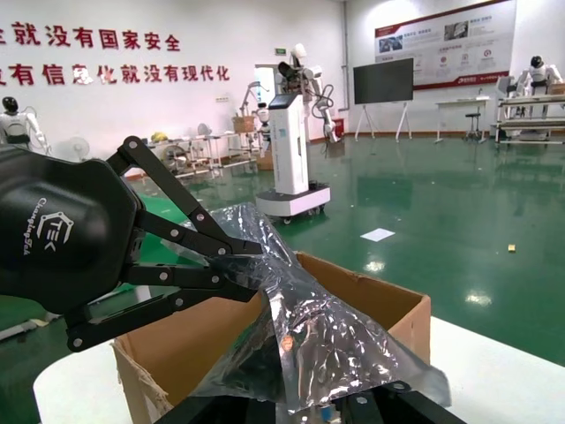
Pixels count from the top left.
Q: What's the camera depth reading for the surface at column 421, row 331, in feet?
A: 1.4
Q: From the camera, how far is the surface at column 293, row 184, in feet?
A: 9.9
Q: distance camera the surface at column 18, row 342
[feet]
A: 6.2
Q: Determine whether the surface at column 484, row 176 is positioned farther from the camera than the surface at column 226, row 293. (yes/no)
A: Yes.
